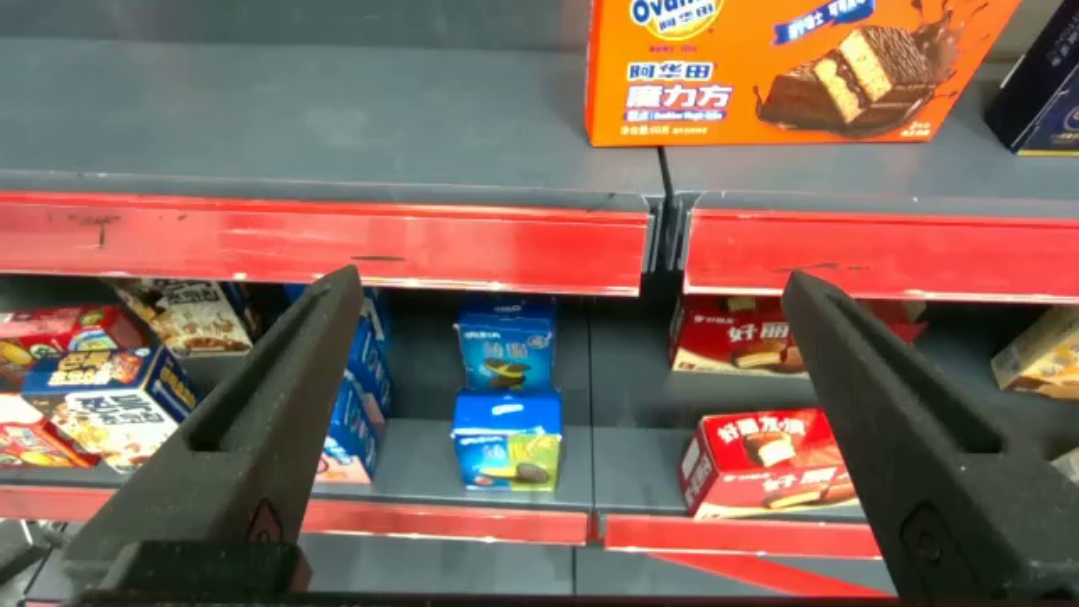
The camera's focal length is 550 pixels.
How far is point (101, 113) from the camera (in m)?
0.304
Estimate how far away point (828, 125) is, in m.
0.279
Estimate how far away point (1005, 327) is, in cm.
73.2
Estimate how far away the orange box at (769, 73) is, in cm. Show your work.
Actual span ≈ 18.2 cm
Edge pixels: (587, 73), (973, 73)
Apparent span = 973 - 587 = 386 px
Distance = focal length * actual span / apparent span = 550 * 18.2 / 386 = 25.9 cm
